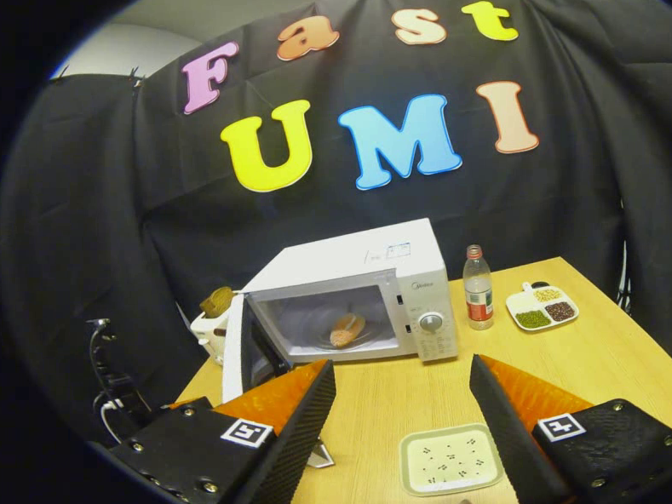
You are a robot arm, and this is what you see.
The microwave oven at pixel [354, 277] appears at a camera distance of 46.9 cm.
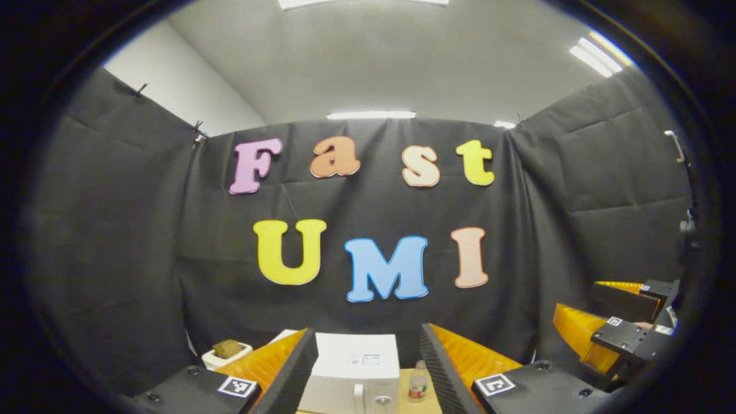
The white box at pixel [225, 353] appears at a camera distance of 51.6 cm.
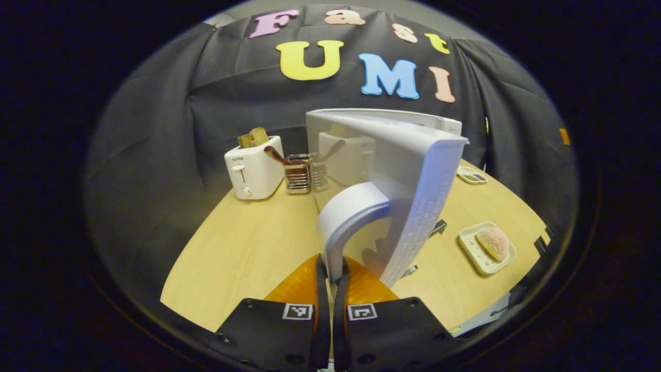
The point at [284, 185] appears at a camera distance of 54.2 cm.
